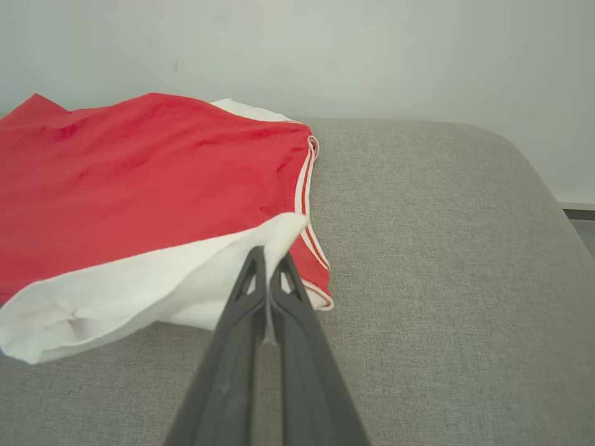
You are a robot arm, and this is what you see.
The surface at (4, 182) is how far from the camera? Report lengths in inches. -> 11.4 in
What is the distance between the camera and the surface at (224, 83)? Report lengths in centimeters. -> 51.5 cm
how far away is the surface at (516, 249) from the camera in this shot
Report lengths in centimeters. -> 28.9 cm
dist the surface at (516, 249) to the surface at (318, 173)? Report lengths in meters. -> 0.201 m
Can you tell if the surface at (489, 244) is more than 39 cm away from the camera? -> No
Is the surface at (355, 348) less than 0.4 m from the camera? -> Yes
